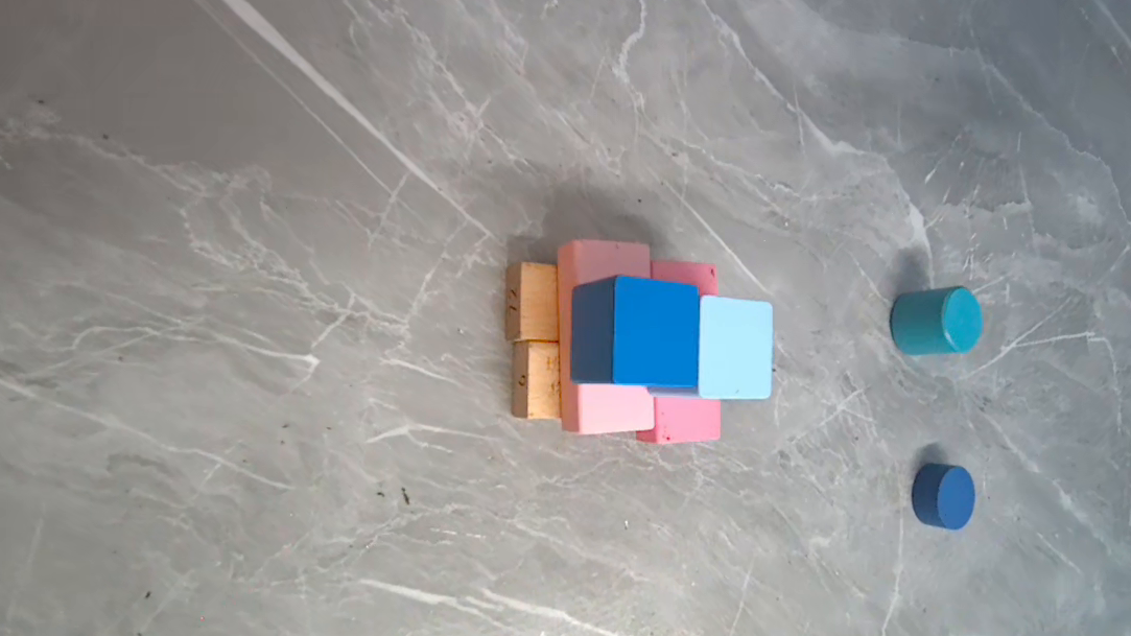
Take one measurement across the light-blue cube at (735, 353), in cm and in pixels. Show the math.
Actual size ≈ 3.0 cm
Opposite edges: (733, 399), (738, 298)
Size in the image = √((738 - 733)² + (399 - 298)²) = 101 px
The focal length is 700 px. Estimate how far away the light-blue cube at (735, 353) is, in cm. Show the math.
Depth = focal length · actual size / size in the image = 700 · 3.0 / 101 = 20.8 cm
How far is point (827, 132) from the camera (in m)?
0.330
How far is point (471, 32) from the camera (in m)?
0.243
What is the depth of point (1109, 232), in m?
0.458
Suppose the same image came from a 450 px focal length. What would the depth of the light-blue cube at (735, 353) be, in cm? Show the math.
Depth = focal length · actual size / size in the image = 450 · 3.0 / 101 = 13.4 cm
